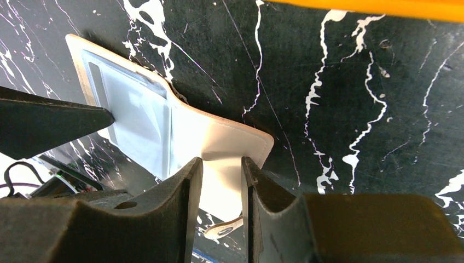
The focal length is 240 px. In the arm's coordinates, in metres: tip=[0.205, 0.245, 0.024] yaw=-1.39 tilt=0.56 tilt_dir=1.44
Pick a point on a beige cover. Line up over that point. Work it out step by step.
Beige cover: pixel (213, 138)
Spot straight below the gripper: (223, 158)
Offset right in the image ≈ -0.007 m
Offset up in the image ≈ 0.014 m
Image right, in the arm's axes = (cos(yaw), sin(yaw)) = (cos(-1.39), sin(-1.39)) = (0.180, -0.984)
Image up, in the arm's axes = (-sin(yaw), cos(yaw)) = (0.984, 0.180)
Move = offset right × image right + offset up × image up = -0.007 × (0.180, -0.984) + 0.014 × (0.984, 0.180) = (0.013, 0.009) m
Goal = tip + move = (0.205, 0.245) + (0.013, 0.009) = (0.218, 0.254) m
Length of the move = √(0.013² + 0.009²) = 0.016 m
Lined up to begin with (within 0.02 m)? 0.016 < 0.02, so yes
